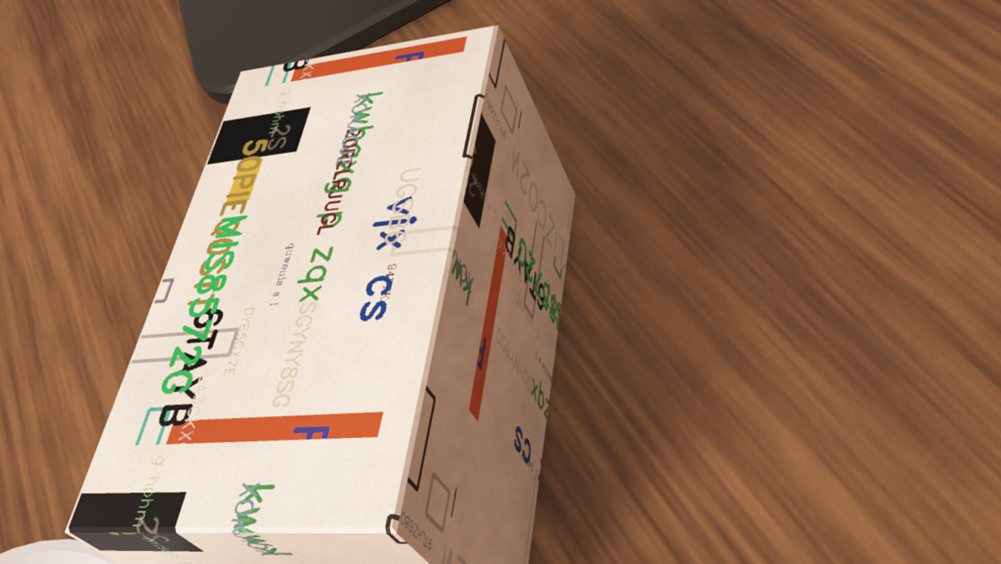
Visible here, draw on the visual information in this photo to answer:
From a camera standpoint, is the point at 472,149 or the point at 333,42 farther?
the point at 333,42

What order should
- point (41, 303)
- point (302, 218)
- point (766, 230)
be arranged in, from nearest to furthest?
point (302, 218), point (766, 230), point (41, 303)

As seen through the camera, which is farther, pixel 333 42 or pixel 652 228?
pixel 333 42

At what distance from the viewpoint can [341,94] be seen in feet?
0.86

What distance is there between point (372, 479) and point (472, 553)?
3.5 centimetres

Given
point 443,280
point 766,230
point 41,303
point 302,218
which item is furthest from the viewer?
point 41,303

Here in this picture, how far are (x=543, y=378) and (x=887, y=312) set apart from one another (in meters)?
0.09

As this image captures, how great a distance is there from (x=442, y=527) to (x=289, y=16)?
0.820 ft

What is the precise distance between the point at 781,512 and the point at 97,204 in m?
0.27

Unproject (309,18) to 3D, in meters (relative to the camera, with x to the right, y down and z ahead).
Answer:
(-0.071, -0.097, 0.390)

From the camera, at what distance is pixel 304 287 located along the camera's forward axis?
228 millimetres

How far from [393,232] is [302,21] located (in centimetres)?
19.1

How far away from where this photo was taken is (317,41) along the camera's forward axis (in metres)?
0.38

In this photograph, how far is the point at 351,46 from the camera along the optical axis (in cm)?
38.1

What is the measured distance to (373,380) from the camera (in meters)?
0.21

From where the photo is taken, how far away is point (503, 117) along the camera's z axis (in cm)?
25.5

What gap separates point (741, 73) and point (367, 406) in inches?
6.69

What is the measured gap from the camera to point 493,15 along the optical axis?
1.213 ft

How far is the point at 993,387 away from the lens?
0.23 meters

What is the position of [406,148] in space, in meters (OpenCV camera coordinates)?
(-0.022, -0.031, 0.242)

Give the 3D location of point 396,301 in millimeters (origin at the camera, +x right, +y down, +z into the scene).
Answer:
(-21, 4, 216)

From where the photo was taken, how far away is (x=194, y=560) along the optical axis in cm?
21.6
